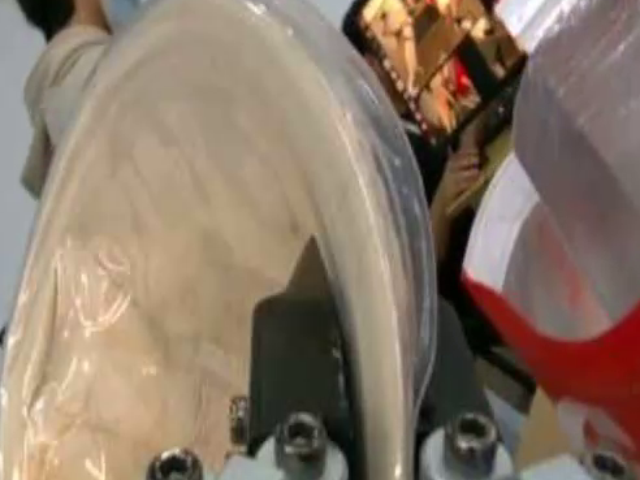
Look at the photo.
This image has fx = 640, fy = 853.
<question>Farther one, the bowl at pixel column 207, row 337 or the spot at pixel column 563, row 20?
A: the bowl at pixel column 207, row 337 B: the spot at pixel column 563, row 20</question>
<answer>B: the spot at pixel column 563, row 20</answer>
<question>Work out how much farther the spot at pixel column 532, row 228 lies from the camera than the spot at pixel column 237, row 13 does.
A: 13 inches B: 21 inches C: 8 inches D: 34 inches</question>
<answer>A: 13 inches</answer>
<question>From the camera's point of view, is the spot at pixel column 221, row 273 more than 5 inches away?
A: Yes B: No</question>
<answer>A: Yes</answer>
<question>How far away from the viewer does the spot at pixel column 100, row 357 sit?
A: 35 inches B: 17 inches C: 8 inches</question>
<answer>C: 8 inches</answer>
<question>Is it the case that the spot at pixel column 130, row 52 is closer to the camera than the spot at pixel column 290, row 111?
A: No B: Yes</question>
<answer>A: No</answer>
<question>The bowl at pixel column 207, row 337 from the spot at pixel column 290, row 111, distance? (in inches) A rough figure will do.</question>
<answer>3 inches</answer>
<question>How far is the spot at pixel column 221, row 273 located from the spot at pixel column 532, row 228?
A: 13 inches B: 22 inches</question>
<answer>A: 13 inches</answer>
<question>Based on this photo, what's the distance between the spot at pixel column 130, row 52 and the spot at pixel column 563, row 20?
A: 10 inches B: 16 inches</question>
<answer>B: 16 inches</answer>
